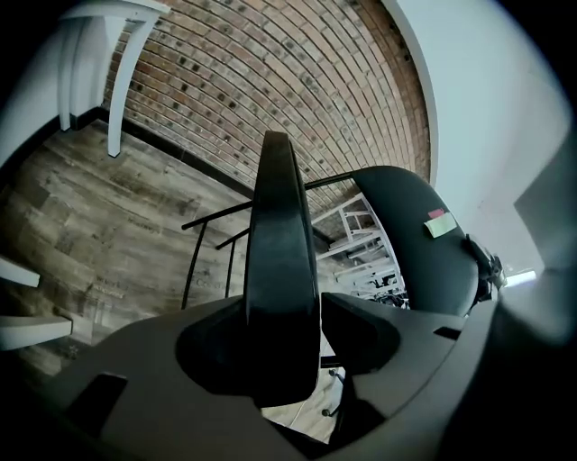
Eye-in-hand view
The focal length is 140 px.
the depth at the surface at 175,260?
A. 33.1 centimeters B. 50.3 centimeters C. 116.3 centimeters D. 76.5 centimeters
B
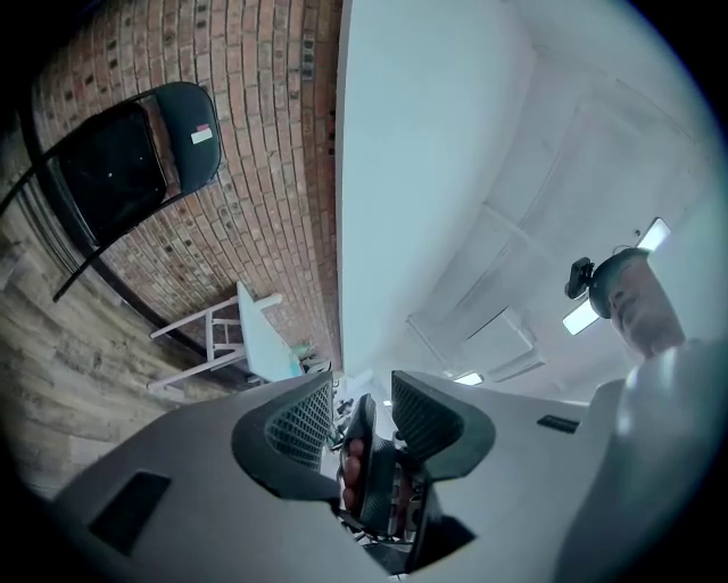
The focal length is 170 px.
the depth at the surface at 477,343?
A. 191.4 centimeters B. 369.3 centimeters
A
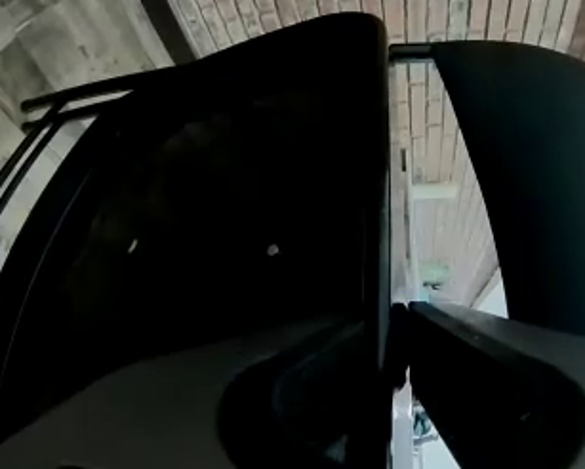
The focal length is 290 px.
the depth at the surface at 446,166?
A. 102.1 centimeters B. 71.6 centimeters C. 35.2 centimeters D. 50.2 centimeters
A
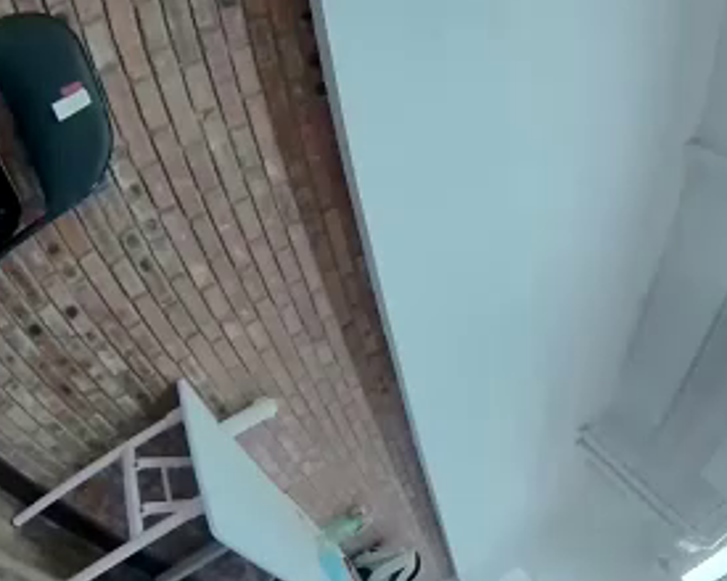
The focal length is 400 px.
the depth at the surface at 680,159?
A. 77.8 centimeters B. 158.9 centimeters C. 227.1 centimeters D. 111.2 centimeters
B
